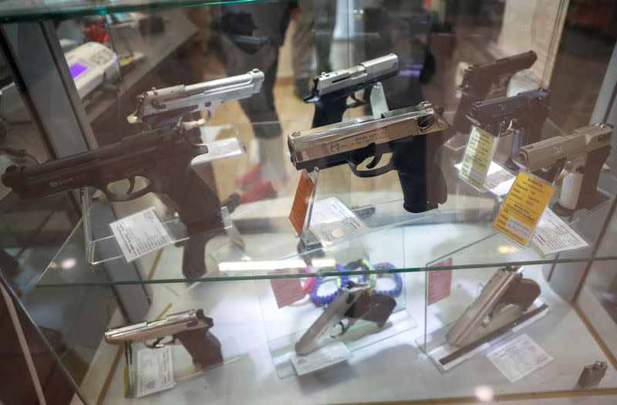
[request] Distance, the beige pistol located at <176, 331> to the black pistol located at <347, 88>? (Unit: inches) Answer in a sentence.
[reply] The actual distance between the beige pistol located at <176, 331> and the black pistol located at <347, 88> is close to 16.2 inches.
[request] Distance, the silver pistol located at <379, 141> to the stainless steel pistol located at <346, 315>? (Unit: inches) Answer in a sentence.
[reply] The actual distance between the silver pistol located at <379, 141> and the stainless steel pistol located at <346, 315> is close to 11.8 inches.
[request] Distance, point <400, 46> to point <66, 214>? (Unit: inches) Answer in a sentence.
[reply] The actual distance between point <400, 46> and point <66, 214> is close to 25.6 inches.
